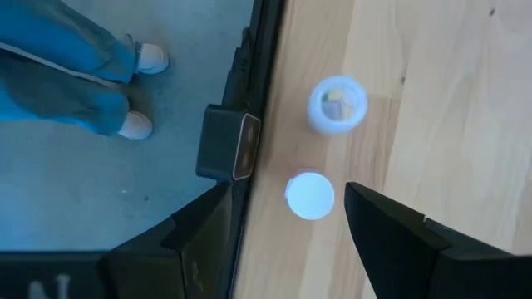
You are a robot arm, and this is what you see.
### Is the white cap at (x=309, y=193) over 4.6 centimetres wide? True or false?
false

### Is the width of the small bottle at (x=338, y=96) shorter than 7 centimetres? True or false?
true

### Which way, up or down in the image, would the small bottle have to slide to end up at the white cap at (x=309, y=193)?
down

